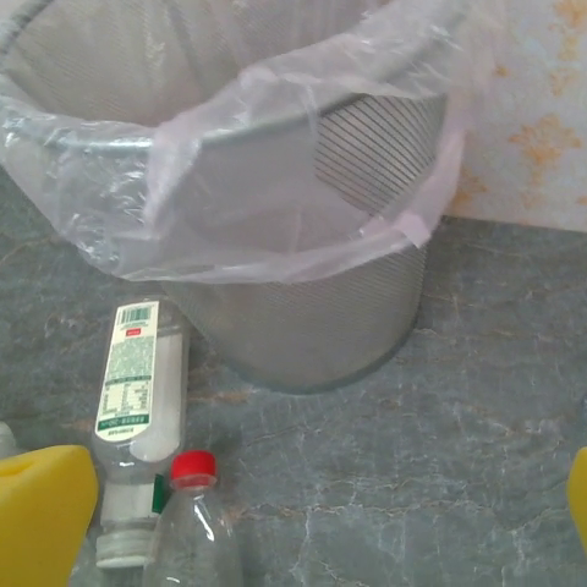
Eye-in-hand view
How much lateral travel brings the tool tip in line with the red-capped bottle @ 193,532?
Left by 9.7 cm

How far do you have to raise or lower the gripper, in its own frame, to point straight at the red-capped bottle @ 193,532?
Down by 22.9 cm

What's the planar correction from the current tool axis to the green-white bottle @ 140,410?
Left by 14.2 cm, down by 16.4 cm

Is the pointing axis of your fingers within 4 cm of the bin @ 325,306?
Nope

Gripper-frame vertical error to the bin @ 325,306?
Down by 7.4 cm

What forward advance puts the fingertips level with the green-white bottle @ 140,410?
21.1 cm

